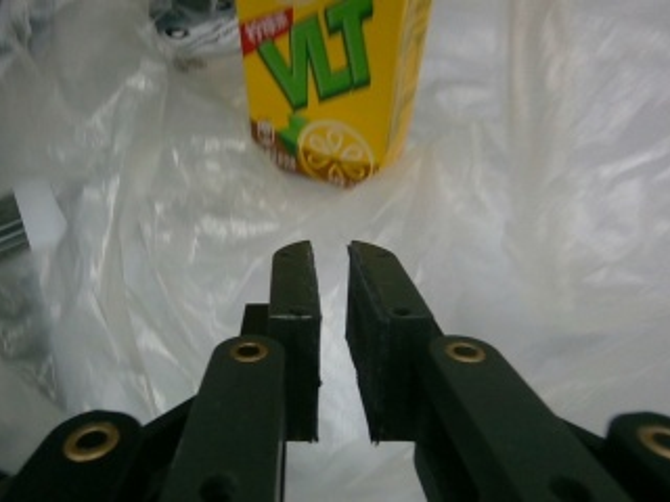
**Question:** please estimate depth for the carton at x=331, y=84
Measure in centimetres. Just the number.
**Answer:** 17.4

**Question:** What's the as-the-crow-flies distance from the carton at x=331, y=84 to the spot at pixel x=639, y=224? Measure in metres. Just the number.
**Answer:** 0.133

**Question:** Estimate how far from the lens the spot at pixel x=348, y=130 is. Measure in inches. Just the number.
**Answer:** 7.2

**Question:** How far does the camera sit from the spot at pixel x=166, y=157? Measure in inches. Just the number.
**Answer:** 8.4

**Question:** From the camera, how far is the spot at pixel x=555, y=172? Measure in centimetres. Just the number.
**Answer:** 21.1

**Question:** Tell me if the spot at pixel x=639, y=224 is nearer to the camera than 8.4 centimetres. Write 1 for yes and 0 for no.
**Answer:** 0

